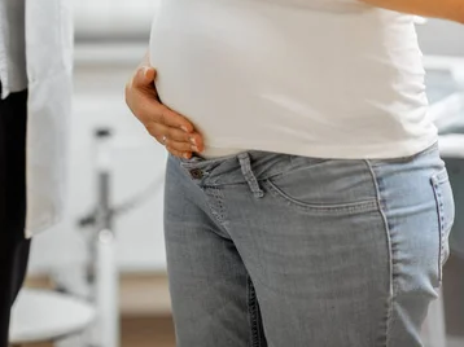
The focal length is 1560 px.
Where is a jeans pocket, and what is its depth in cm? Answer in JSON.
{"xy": [443, 218], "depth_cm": 173.3}
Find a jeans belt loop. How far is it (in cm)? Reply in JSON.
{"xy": [250, 175], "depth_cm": 175.2}
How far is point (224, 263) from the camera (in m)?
1.874
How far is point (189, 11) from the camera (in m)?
1.806
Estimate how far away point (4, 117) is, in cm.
211.4
